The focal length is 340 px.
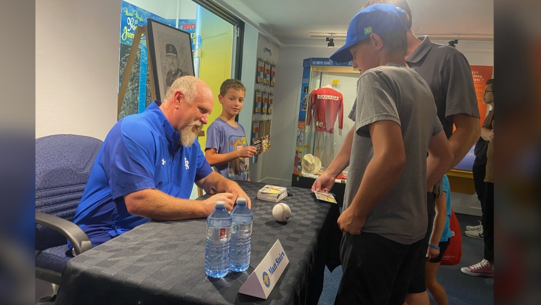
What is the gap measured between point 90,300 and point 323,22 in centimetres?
449

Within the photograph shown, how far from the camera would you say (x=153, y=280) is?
92cm

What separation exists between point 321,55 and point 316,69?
1.78 feet

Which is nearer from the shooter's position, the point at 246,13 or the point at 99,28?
the point at 99,28

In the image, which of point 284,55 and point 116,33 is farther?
point 284,55

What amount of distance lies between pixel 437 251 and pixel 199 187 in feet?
4.65

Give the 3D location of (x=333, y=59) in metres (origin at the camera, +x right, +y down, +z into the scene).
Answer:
(0.27, -0.39, 1.46)

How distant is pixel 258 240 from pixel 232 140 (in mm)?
1514

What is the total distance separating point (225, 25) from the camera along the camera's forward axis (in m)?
4.82

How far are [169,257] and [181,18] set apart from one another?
12.1 feet

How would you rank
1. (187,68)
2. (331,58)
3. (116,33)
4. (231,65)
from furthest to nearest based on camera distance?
(231,65) > (187,68) > (116,33) > (331,58)

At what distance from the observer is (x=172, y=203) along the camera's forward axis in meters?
1.44

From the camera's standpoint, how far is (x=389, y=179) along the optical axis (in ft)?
3.59

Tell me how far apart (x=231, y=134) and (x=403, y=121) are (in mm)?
1736

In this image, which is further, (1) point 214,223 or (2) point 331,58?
(2) point 331,58

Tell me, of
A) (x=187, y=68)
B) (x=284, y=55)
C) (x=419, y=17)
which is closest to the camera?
(x=187, y=68)

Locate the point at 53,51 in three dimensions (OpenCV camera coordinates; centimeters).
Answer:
(-125, -58, 196)

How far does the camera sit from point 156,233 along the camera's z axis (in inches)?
50.7

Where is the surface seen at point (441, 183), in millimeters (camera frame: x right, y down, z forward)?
(798, 142, 1617)

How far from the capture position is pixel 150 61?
2.71 metres

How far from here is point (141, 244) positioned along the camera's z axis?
1172 millimetres

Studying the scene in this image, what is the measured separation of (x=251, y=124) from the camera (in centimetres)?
523

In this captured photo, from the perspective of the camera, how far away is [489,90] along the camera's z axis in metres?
2.80
